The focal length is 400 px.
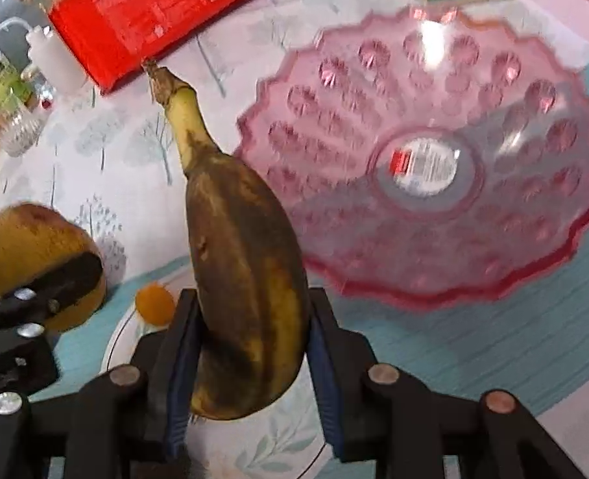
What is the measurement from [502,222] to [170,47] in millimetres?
489

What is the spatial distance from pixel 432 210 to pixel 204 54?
374 millimetres

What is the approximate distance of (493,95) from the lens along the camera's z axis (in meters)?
0.29

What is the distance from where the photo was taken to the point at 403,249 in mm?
254

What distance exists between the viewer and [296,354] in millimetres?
104

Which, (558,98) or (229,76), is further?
(229,76)

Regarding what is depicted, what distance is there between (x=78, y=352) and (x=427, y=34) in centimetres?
43.0

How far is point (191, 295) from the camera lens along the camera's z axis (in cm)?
11.2

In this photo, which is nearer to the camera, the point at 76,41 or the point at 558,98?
the point at 558,98

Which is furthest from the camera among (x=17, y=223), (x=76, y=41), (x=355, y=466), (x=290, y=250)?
(x=76, y=41)

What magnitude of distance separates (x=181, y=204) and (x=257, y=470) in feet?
0.80

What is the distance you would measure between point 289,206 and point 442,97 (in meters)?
0.18

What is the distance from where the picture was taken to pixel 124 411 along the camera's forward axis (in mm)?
69

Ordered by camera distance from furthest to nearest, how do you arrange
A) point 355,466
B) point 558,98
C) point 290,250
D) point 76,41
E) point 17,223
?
1. point 76,41
2. point 558,98
3. point 355,466
4. point 17,223
5. point 290,250

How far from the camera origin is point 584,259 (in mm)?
235

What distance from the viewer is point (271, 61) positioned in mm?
432

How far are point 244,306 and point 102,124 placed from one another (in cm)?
47.8

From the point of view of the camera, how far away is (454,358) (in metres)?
0.24

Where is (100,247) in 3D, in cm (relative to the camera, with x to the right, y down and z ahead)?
(-19.3, 1.2, 36.4)

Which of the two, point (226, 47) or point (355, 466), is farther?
point (226, 47)

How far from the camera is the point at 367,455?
70 millimetres

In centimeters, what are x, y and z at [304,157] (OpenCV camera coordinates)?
(0.8, -6.4, 30.8)

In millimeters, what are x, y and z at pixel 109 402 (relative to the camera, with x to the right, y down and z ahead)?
(-35, 33, 67)
